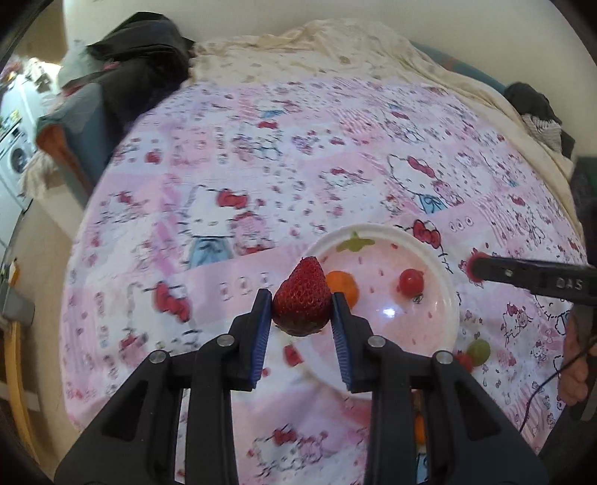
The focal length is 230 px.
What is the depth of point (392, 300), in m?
0.246
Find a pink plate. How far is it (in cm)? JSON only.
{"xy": [374, 253], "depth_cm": 27.3}
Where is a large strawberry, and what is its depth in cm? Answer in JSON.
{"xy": [301, 309], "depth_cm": 10.4}
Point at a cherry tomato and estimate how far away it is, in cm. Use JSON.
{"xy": [411, 283], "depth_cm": 23.4}
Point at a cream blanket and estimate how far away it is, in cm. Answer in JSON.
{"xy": [355, 47], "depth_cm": 90.4}
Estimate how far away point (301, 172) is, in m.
0.341
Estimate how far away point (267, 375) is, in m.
0.184
